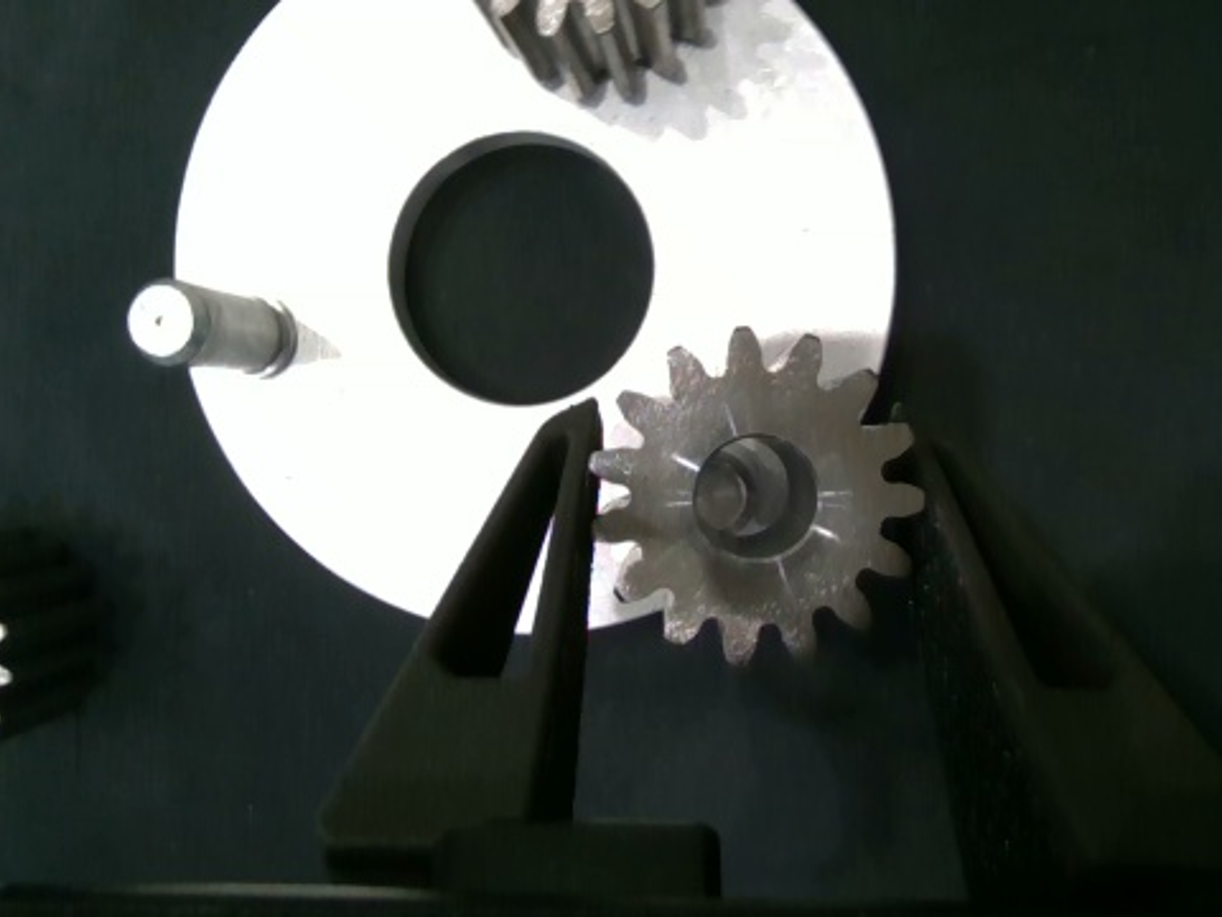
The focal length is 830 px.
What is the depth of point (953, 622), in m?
0.091
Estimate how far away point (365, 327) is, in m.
0.156
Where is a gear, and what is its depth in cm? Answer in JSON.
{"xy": [754, 508], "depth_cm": 10.4}
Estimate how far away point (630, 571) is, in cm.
10.5
